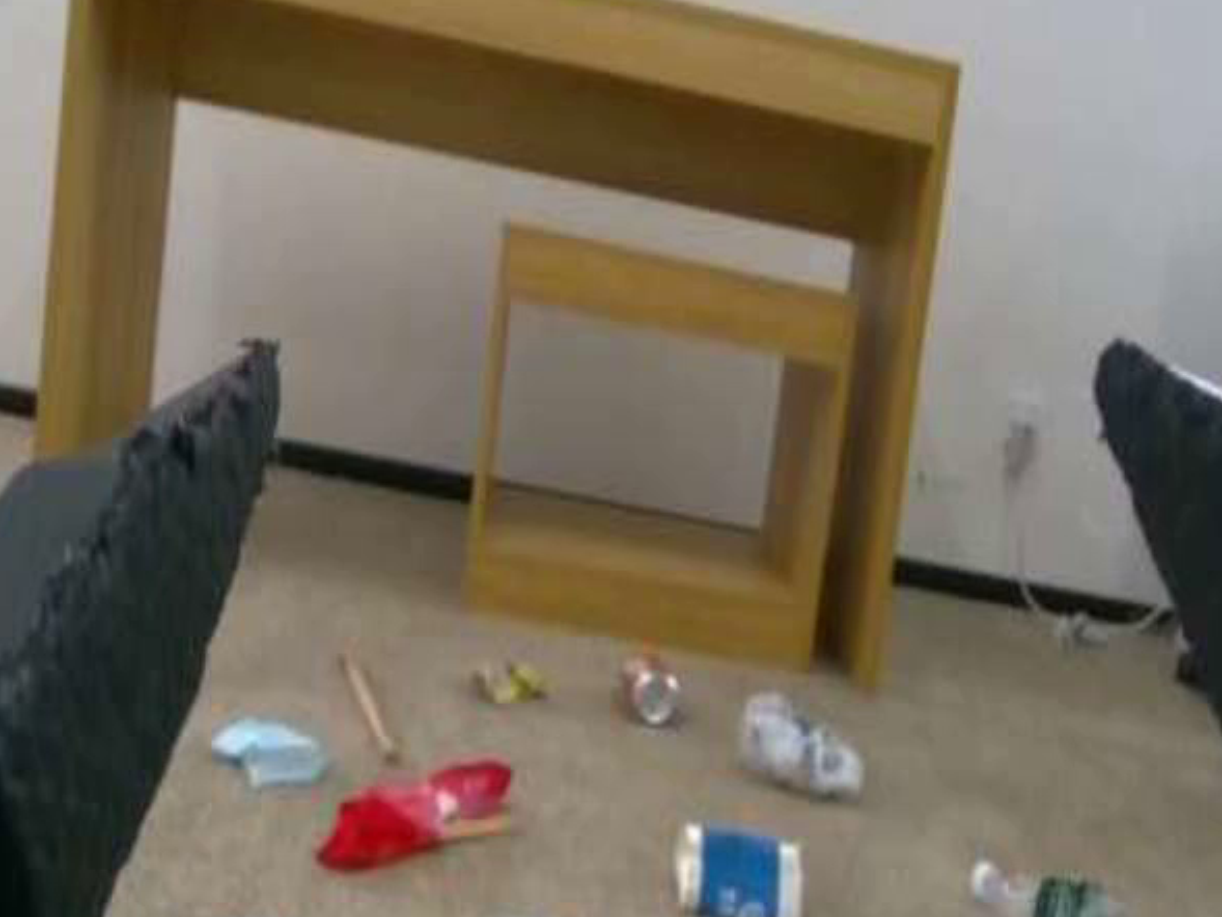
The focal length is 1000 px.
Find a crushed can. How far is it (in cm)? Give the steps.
Pixel: (737, 878)
Edges: (675, 868), (802, 889)
Apparent size = √((802 - 675)² + (889 - 868)²) = 129 px
Real size ≈ 12.4 cm
Distance from the camera = focal length · real size / apparent size = 1000 · 12.4 / 129 = 96.1 cm
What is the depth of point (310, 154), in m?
2.094
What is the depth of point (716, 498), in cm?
217.9
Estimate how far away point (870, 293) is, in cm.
174.7
